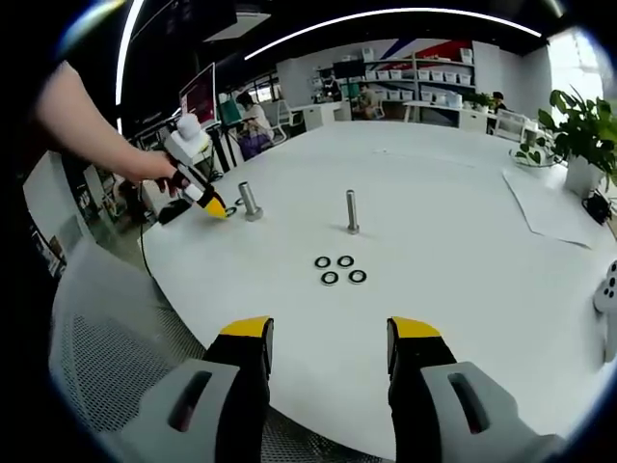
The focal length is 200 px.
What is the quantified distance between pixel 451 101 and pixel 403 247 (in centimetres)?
315.2

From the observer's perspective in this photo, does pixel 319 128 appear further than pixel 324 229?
Yes

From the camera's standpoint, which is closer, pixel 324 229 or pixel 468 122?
pixel 324 229

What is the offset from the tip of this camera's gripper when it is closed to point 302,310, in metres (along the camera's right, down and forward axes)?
(-0.032, 0.026, 0.069)

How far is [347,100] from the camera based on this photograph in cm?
334.3

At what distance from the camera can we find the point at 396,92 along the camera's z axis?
12.429ft

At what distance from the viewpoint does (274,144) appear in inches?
91.32

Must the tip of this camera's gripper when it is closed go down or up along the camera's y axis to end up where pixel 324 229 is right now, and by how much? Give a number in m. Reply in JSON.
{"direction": "up", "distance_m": 0.058}

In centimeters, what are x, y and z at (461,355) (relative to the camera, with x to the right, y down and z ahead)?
(12.2, 10.9, 12.2)

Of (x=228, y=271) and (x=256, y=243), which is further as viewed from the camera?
(x=256, y=243)

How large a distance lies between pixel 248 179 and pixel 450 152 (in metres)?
0.594

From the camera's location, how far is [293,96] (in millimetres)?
4553

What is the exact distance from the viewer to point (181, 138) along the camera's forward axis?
0.255 meters

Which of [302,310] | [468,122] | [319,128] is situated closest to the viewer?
[302,310]

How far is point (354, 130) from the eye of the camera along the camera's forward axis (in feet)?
2.686

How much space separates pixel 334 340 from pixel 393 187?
0.294m

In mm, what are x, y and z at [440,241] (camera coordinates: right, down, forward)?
(154, 14, 234)

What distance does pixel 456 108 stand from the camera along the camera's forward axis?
1964mm

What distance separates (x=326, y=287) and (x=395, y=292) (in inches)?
2.91

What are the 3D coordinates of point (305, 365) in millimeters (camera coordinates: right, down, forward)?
(-15, 117, 149)

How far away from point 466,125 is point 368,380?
116.85 inches

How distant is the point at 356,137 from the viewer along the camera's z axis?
707mm

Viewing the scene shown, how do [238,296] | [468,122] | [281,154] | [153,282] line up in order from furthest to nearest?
[468,122] → [281,154] → [153,282] → [238,296]

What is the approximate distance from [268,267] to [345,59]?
551.1 cm

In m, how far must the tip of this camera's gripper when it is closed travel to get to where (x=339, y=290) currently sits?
0.081

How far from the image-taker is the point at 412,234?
0.834ft

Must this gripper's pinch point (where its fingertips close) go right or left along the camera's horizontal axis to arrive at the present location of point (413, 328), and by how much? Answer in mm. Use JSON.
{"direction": "right", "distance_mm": 36}
